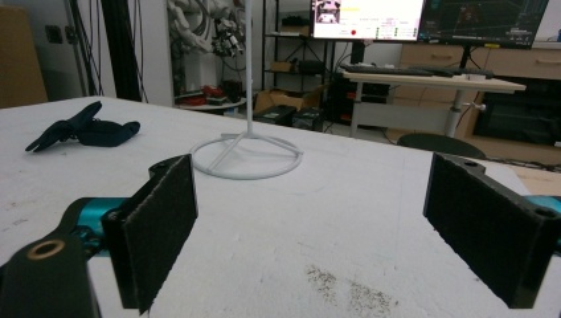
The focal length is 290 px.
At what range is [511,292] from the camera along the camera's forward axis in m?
0.069

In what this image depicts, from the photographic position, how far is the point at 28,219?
0.218m

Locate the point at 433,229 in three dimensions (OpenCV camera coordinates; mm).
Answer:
(120, 56, 225)

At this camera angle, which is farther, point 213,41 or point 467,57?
point 213,41

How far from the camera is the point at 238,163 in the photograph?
335mm

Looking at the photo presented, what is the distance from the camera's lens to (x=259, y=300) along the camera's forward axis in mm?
160

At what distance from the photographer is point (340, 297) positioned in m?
0.163

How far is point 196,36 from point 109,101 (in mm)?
1957

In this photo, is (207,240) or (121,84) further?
(121,84)

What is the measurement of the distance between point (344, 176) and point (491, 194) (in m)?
0.235

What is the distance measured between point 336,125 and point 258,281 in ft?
9.002

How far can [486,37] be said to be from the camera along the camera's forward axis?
4.809 ft

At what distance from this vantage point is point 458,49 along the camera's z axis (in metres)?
2.060

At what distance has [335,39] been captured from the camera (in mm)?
1644

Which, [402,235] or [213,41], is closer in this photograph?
[402,235]

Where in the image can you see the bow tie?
[82, 134]

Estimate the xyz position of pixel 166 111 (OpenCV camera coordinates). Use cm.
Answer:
(-21.6, -8.8, 54.5)

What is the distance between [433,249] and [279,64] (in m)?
2.844
